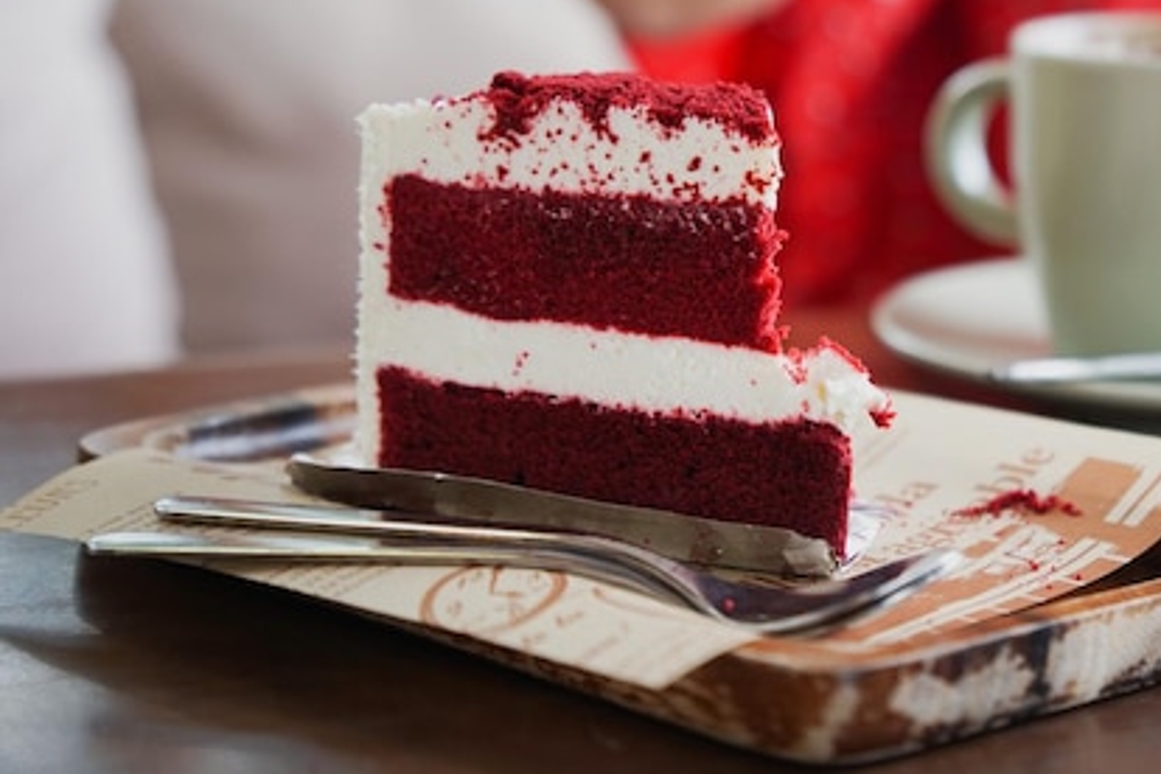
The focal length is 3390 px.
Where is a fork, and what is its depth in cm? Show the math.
Location: (514, 548)
Endpoints: (93, 539), (960, 565)
Apparent size = √((960 − 93)² + (565 − 539)²) = 867 px
Physical size ≈ 15.2 cm
Distance = focal length × physical size / apparent size = 3390 × 15.2 / 867 = 59.4 cm
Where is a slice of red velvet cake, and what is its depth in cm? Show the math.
Location: (598, 304)
Endpoints: (363, 147), (851, 472)
Apparent size = √((851 − 363)² + (472 − 147)²) = 586 px
Physical size ≈ 11.2 cm
Distance = focal length × physical size / apparent size = 3390 × 11.2 / 586 = 64.8 cm
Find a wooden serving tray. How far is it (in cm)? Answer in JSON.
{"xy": [879, 680], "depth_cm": 53.8}
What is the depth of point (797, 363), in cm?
64.0
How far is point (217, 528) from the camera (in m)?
0.62
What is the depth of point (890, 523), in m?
0.65
